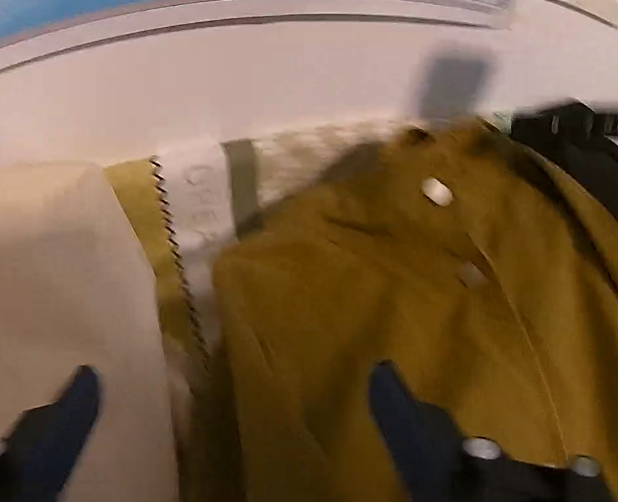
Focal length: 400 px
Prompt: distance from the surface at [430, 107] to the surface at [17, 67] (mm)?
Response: 329 mm

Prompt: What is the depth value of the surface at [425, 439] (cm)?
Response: 8.2 cm

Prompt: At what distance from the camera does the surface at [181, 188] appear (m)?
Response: 0.271 m

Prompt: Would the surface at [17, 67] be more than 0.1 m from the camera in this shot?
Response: yes

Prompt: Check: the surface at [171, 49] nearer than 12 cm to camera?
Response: no

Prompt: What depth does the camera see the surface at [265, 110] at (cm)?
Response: 27.4 cm

